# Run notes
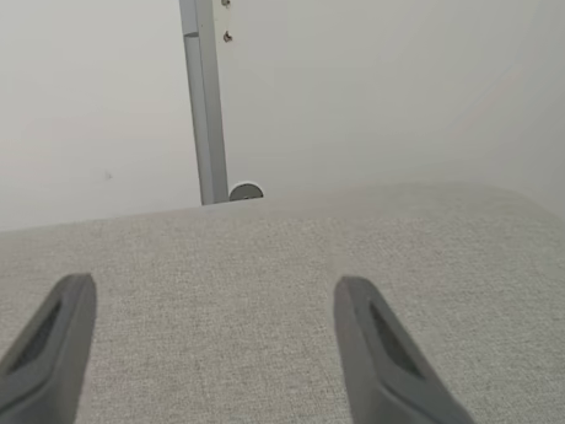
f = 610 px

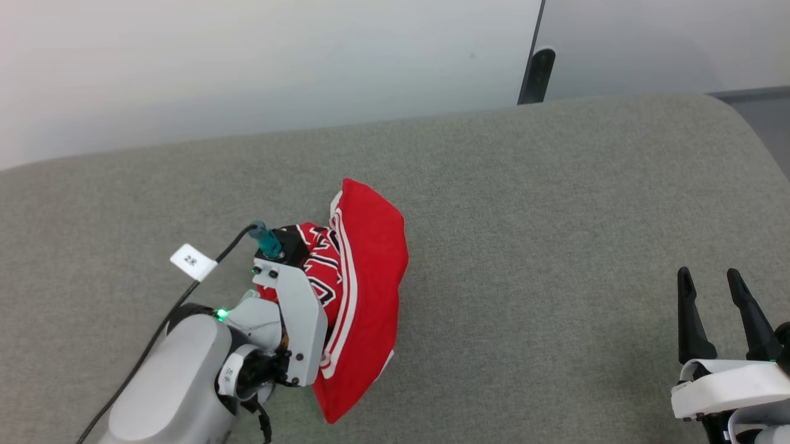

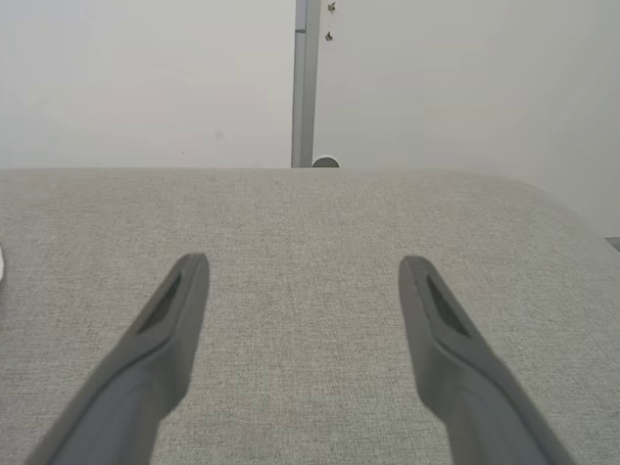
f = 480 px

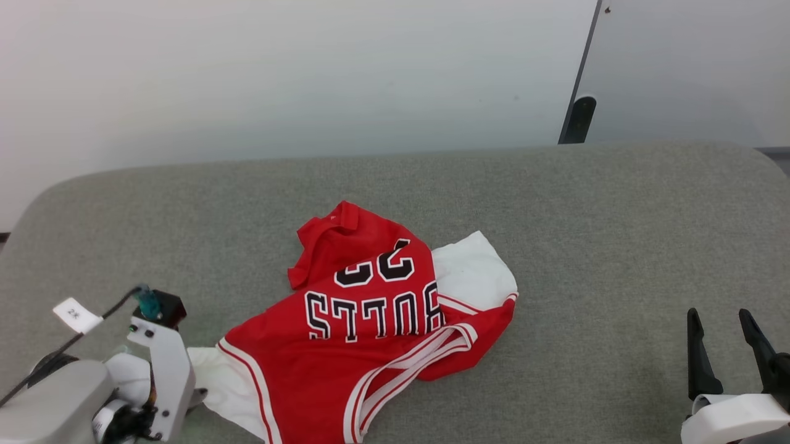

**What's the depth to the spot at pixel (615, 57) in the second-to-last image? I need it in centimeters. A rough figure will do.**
73cm

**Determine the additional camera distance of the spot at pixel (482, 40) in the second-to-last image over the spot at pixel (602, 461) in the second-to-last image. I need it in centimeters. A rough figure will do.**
45cm

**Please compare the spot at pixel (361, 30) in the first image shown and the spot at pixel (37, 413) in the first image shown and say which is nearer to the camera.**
the spot at pixel (37, 413) in the first image shown

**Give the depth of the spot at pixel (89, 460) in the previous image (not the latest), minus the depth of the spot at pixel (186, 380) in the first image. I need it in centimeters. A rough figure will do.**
-23cm

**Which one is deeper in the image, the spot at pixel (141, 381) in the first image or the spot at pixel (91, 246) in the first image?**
the spot at pixel (91, 246) in the first image

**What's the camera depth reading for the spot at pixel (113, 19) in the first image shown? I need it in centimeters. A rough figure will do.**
58cm

